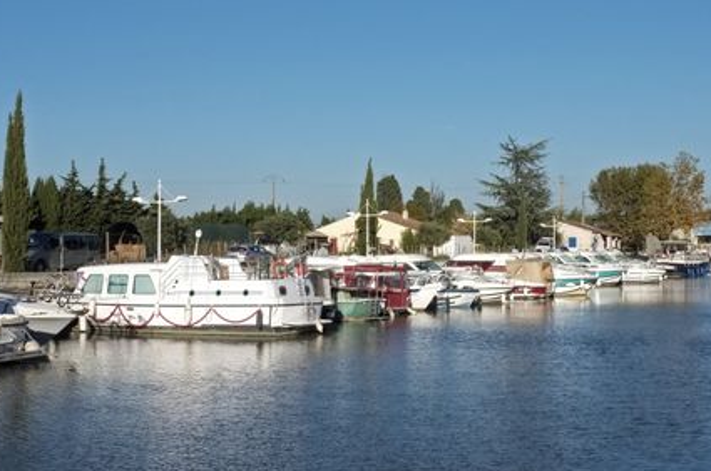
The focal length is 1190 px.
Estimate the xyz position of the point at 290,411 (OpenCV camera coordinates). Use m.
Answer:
(-1.41, 3.85, 26.14)

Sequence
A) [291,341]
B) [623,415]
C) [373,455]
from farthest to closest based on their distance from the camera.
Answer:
1. [291,341]
2. [623,415]
3. [373,455]

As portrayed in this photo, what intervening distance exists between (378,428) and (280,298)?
19866mm

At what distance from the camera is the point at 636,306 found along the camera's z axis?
64.1 meters

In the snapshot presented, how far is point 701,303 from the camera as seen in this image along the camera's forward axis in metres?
67.1

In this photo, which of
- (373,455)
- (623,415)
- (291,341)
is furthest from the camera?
(291,341)

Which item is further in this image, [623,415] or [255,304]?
[255,304]

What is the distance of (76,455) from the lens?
21.5 m

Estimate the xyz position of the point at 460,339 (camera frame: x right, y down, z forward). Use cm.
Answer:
(387, 384, 4359)

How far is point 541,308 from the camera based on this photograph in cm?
6201

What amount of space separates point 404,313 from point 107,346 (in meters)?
17.1

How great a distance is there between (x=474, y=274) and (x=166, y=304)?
27.2m

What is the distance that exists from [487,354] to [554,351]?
2583 millimetres

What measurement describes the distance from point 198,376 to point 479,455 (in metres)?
13.6

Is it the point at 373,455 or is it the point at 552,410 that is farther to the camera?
the point at 552,410

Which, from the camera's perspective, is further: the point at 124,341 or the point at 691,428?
the point at 124,341

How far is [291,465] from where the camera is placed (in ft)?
66.2

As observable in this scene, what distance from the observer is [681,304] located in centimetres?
6559

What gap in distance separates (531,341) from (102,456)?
2425cm

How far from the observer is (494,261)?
74526 mm

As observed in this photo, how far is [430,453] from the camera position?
20.9 m

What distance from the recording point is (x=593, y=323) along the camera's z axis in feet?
171

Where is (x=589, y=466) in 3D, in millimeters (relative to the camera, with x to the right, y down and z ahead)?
(3876, 3836, 19613)
